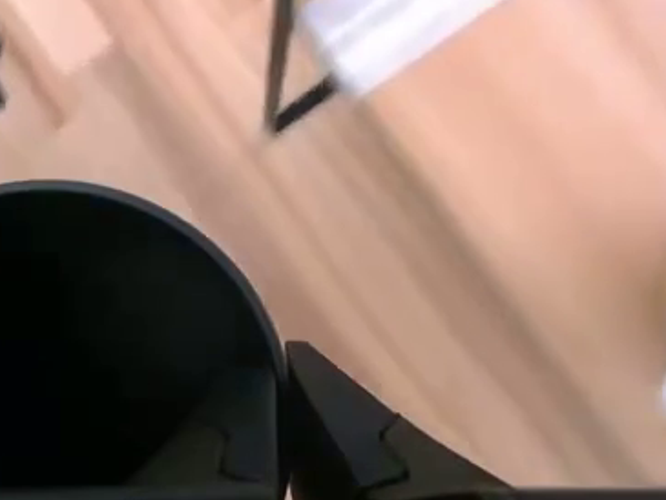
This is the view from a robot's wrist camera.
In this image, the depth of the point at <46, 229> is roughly 11 cm.
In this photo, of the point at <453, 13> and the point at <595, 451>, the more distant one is the point at <595, 451>.
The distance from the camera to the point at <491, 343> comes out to 38 cm.
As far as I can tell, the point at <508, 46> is 41 cm from the camera.
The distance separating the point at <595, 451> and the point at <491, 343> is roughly 9 cm.
